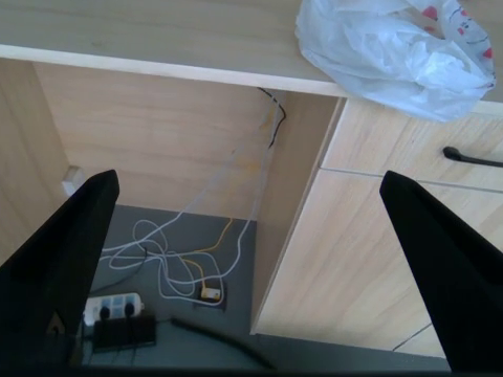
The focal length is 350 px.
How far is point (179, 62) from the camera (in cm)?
43.8
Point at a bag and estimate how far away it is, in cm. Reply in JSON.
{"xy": [399, 52], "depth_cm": 36.2}
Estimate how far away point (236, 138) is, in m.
1.11
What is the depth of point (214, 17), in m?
0.54
